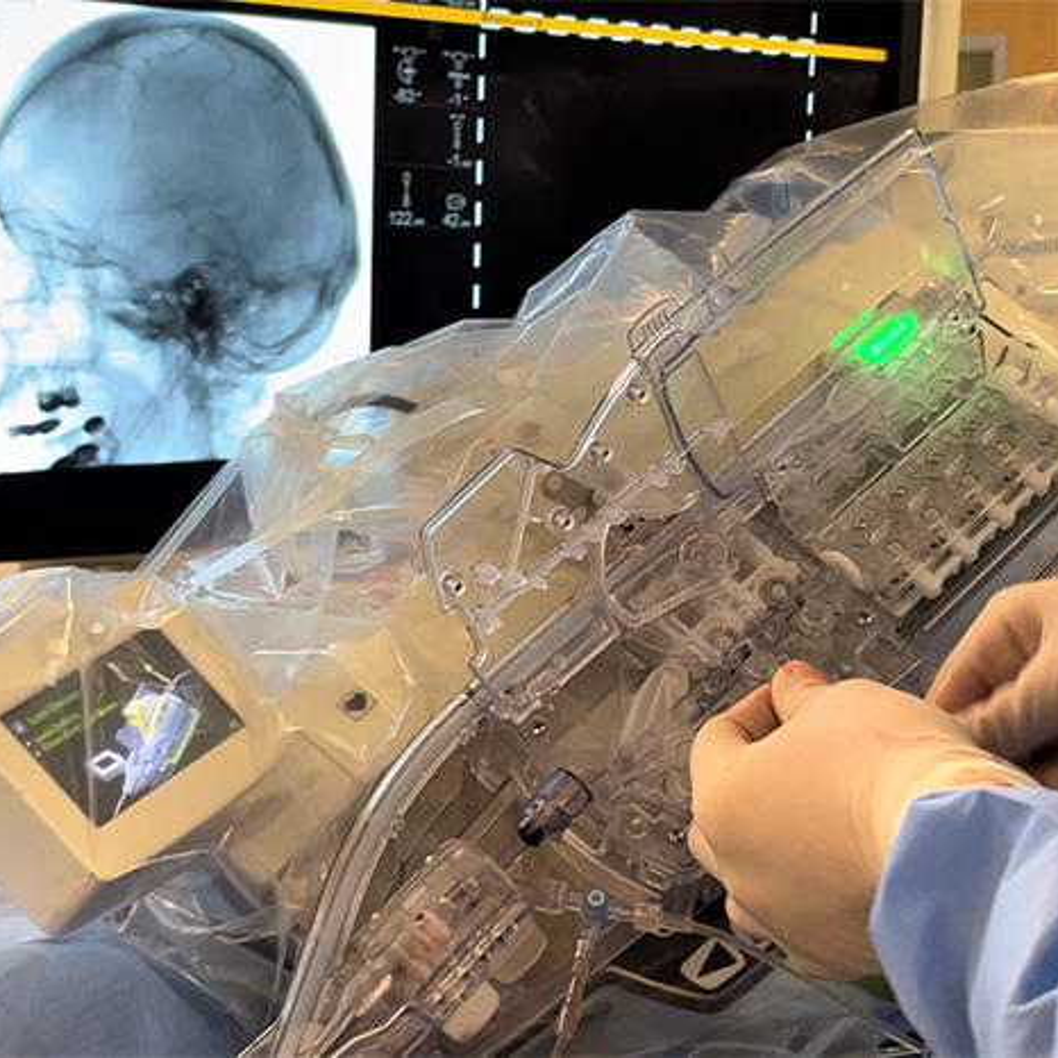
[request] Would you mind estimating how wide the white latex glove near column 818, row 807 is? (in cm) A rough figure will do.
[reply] 10 centimetres
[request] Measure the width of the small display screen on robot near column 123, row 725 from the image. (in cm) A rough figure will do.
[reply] 8 centimetres
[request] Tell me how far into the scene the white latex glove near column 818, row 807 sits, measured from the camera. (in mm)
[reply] 676 millimetres
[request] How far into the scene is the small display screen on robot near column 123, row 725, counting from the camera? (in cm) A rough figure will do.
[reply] 76 centimetres
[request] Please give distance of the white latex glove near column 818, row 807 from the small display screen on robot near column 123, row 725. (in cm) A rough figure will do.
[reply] 29 centimetres
